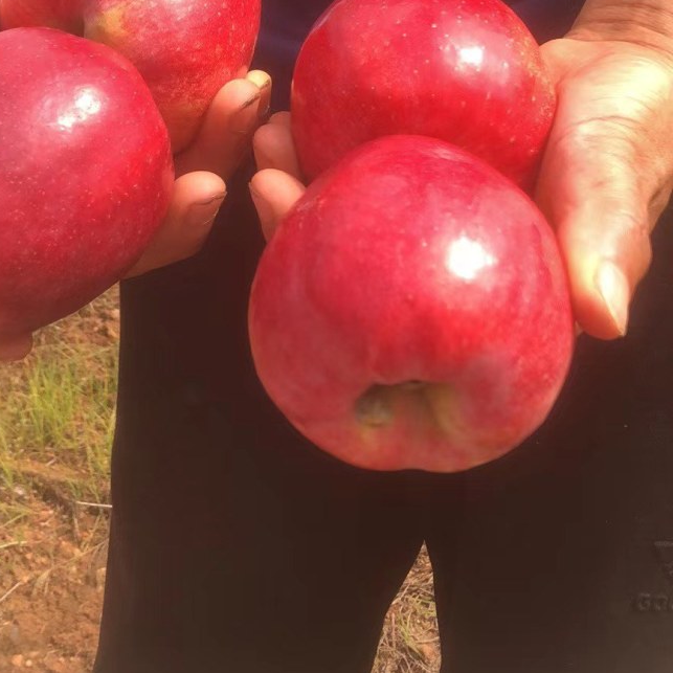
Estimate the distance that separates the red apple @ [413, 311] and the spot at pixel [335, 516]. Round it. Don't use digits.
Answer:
Six inches
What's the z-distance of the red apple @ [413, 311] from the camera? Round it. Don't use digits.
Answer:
Fifteen inches
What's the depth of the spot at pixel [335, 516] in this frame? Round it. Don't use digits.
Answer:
Twenty inches
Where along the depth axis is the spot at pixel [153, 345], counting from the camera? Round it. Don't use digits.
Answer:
Twenty-one inches
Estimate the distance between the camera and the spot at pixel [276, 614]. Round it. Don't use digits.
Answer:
Twenty-one inches
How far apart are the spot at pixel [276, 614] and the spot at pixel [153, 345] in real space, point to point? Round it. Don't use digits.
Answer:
Four inches
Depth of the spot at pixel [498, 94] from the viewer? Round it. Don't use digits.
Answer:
Eighteen inches
